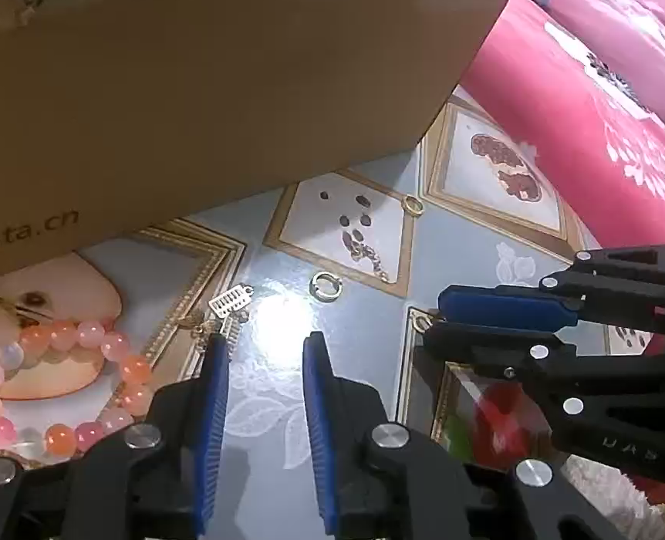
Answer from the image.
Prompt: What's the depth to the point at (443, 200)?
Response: 258 mm

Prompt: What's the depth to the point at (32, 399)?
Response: 121 mm

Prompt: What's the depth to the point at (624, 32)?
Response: 568 mm

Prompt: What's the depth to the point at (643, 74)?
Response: 566 mm

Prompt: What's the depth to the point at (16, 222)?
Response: 123 mm

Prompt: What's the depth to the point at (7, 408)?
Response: 116 mm

